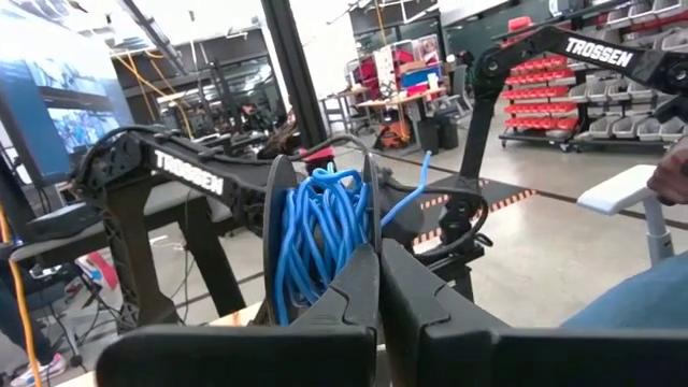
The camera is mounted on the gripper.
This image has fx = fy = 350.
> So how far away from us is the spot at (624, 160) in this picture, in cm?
About 276.8 centimetres
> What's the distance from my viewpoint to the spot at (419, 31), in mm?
About 5245 millimetres
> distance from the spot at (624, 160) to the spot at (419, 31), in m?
About 3.503 metres
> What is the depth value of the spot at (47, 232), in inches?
About 32.4 inches
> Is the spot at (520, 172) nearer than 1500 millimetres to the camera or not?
No
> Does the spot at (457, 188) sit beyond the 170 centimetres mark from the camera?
No
